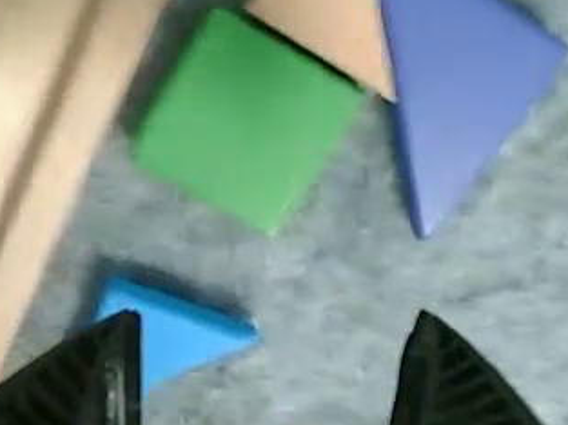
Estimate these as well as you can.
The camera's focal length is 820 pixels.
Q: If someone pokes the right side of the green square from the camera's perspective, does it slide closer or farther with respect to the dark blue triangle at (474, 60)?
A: Farther
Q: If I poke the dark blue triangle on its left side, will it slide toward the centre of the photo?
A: No
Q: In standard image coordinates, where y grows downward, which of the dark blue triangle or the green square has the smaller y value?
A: The dark blue triangle
